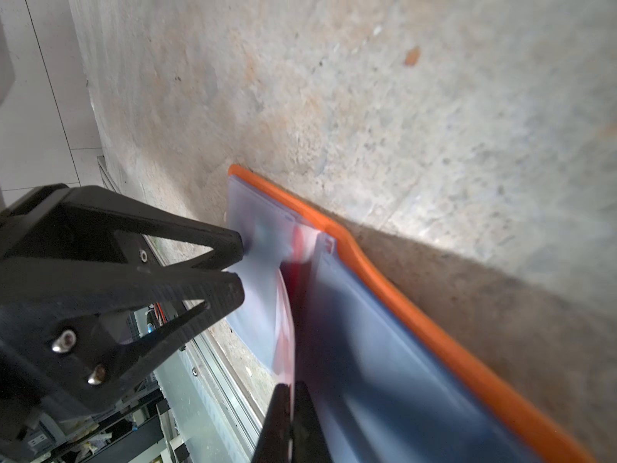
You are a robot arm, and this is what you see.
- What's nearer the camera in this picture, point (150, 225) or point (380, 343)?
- point (380, 343)
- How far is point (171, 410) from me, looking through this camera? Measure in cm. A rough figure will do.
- about 58 cm
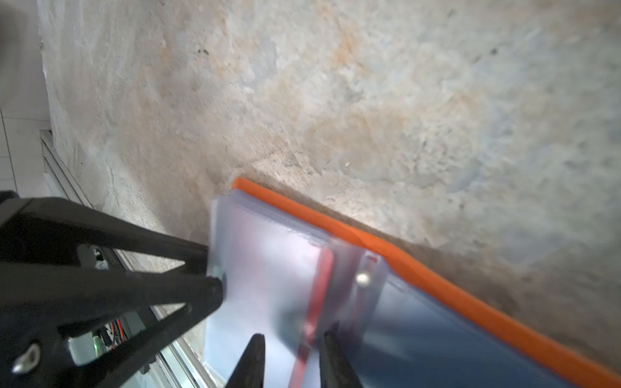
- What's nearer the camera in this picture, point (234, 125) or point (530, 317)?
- point (530, 317)
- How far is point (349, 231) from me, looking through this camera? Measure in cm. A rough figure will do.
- about 9 cm
